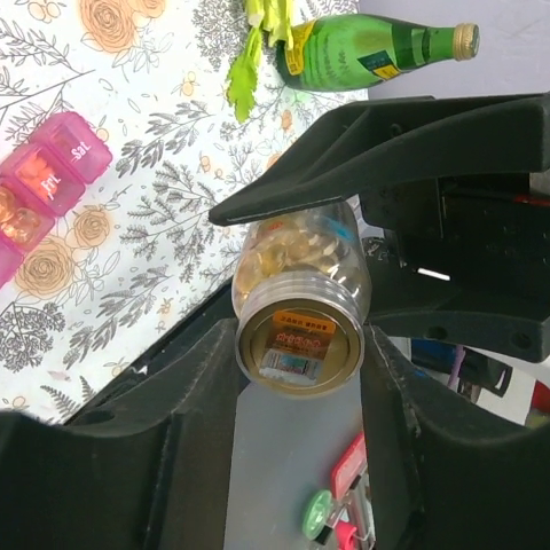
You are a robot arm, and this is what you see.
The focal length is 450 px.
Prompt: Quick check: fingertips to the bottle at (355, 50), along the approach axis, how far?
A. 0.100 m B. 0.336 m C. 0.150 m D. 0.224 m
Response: B

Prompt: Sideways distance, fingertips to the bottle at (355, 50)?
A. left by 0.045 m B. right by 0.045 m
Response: B

